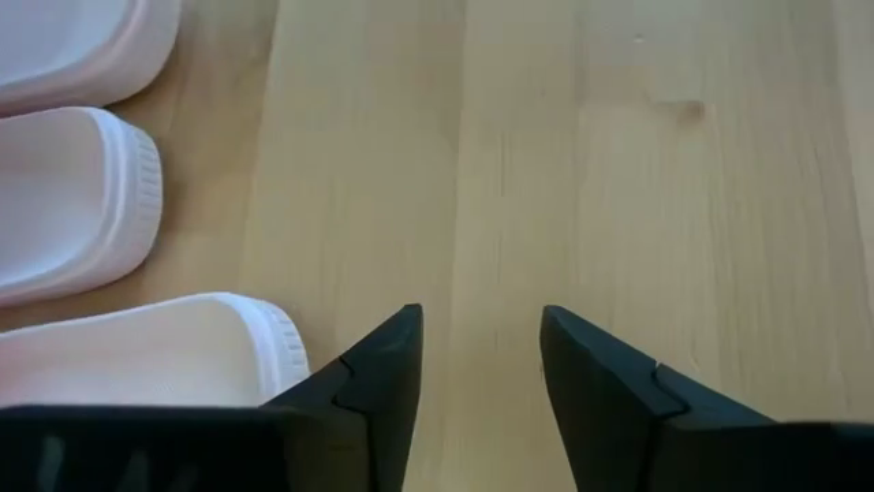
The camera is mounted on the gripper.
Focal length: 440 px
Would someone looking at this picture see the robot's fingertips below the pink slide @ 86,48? Yes.
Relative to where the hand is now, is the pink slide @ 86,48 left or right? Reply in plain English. The pink slide @ 86,48? left.
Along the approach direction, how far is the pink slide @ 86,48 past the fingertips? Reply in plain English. Roughly 11.8 centimeters.
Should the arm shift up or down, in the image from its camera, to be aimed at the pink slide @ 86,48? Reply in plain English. Shift up, then it points at the pink slide @ 86,48.
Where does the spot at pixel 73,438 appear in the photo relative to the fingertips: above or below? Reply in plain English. The spot at pixel 73,438 appears below the fingertips in the photo.
